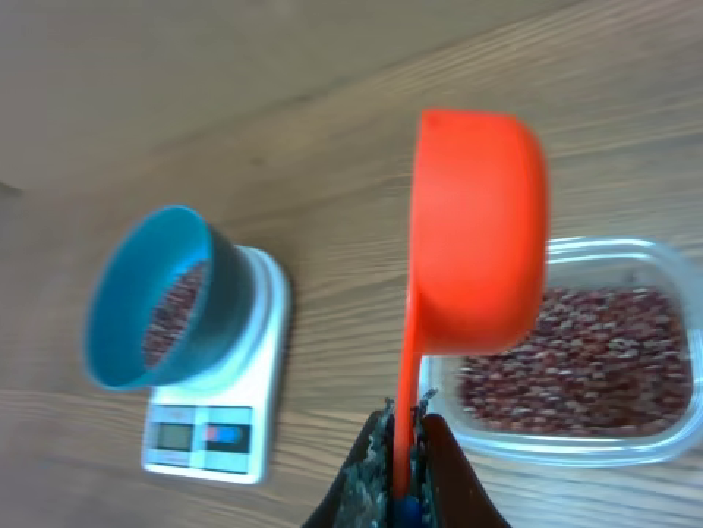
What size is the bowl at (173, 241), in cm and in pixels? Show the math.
Actual size ≈ 15.8 cm
Edge pixels: (113, 389), (217, 233)
Apparent size = √((217 - 113)² + (389 - 233)²) = 187 px
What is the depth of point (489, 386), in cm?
30.6
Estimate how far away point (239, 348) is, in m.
0.426
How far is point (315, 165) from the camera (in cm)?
53.3
